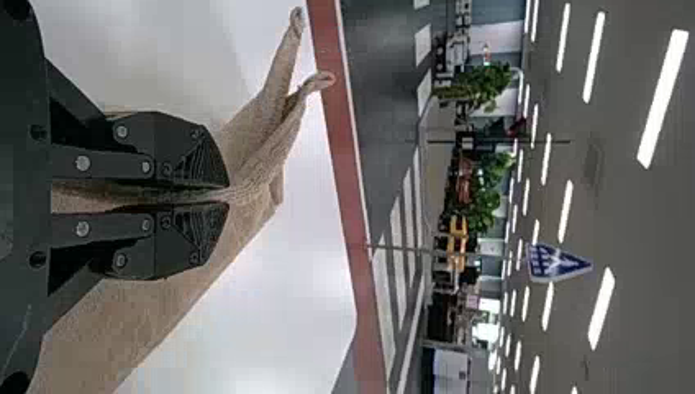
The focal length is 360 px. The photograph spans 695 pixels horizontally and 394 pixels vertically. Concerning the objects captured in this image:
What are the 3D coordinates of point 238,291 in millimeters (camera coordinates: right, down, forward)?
(-131, 115, 426)

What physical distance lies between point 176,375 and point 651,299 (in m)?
4.314

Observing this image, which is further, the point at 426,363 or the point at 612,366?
the point at 426,363

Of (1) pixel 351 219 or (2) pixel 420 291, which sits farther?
(2) pixel 420 291

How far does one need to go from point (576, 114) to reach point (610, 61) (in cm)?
155.6

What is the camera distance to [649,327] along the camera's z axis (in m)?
3.301

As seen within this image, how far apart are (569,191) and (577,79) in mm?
1941

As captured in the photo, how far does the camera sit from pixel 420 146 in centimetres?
683.4

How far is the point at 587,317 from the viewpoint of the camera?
191.91 inches

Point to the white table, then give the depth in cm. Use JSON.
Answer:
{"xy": [287, 302], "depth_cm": 53.7}

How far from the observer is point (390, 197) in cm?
476.3

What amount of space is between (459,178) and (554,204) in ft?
16.567

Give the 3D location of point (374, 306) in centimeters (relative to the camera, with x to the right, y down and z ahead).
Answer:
(32.0, 131.7, 422.9)

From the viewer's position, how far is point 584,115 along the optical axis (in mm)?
5615

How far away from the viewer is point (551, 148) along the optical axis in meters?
7.761

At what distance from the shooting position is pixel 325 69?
104.41 inches

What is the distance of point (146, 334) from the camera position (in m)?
0.306

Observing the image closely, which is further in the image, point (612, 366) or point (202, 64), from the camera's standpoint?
point (612, 366)
